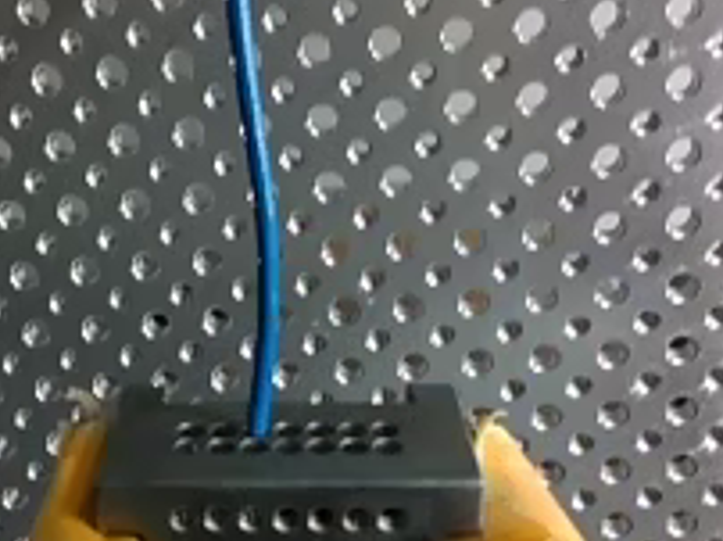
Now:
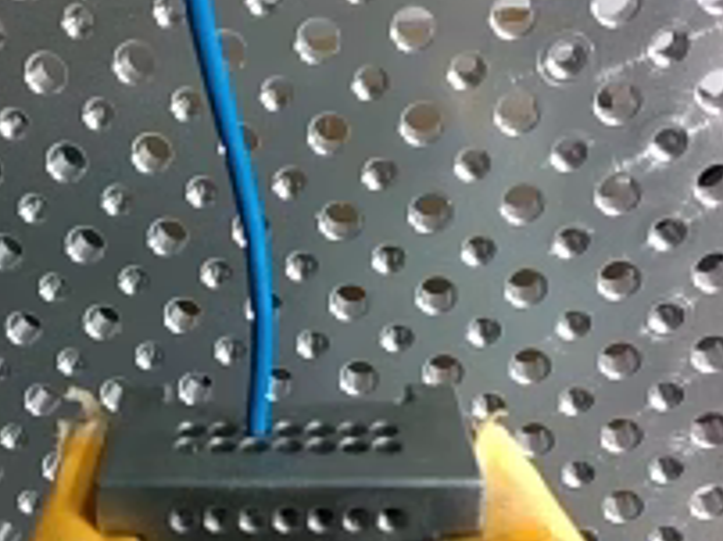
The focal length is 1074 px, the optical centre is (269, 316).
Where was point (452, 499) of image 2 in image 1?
moved
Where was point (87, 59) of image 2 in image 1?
[316, 367]
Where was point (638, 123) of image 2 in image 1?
[695, 424]
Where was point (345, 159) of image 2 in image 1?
hidden
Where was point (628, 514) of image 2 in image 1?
out of view
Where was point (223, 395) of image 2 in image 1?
out of view
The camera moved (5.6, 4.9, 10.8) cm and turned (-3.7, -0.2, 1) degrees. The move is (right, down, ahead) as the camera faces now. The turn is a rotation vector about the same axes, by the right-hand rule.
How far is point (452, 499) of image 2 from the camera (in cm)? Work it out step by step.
In image 1: it moved, so can't triangulate
Depth by eye ~ 11.2 cm
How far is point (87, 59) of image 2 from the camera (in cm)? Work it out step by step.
In image 1: (316, 367)
Lens distortion: small
With the camera's turn undone = (316, 367) rotated by (3.7, 0.2, -1) degrees = (320, 297)
Parallax in y = 297 - 59 = 238 px
Pixels from centre = 297 - 316 = -19 px
Depth = (focal length * move down - pixels from centre * move ahead) / parallax = (1074 * 4.9 - (-19) * 10.8) / 238 = (5262.6 - (-205.2)) / 238 = 5467.8 / 238 = 23.0 cm
